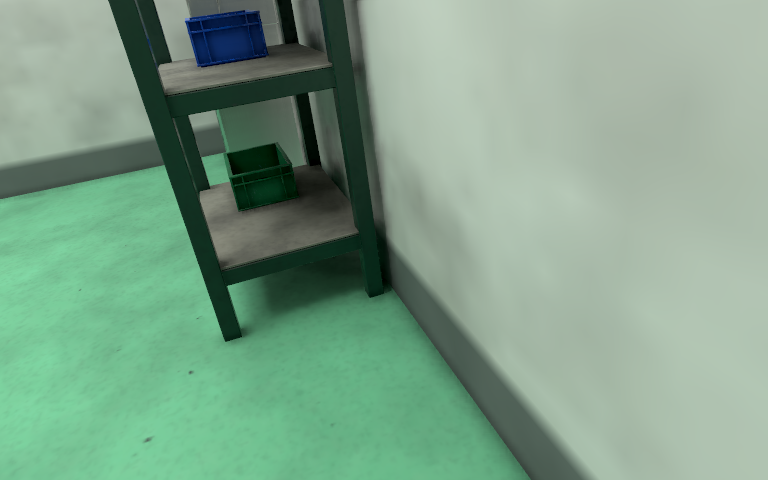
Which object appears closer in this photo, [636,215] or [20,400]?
[636,215]

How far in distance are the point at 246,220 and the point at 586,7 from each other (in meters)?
1.10

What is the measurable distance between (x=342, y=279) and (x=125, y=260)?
0.81 meters

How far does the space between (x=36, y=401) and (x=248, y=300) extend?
52.0 centimetres

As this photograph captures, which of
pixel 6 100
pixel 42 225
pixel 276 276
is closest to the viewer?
pixel 276 276

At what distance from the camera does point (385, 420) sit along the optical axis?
37.05 inches

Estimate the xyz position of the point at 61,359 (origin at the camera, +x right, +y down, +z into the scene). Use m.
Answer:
(-0.808, 0.299, 1.229)

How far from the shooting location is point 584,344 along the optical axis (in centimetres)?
56.1

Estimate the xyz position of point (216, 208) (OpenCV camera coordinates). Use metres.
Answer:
(-0.500, -0.094, 1.464)

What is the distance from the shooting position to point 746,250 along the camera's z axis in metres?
0.35

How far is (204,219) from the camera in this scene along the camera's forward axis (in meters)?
1.07

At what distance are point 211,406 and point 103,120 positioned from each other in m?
2.00

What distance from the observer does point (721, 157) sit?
34.6 cm

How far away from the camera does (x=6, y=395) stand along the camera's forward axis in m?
1.13

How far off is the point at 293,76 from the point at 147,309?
0.81 meters

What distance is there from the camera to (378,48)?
95.1 centimetres

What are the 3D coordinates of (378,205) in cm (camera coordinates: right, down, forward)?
(-1.4, -8.8, 125.2)

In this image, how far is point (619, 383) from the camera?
519 millimetres

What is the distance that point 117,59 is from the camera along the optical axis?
2.37 metres

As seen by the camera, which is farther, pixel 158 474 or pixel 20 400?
pixel 20 400

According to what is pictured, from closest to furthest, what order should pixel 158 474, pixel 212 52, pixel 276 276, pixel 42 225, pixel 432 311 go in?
pixel 158 474 < pixel 432 311 < pixel 212 52 < pixel 276 276 < pixel 42 225

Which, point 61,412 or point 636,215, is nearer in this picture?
point 636,215

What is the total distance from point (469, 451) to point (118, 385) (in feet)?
2.62
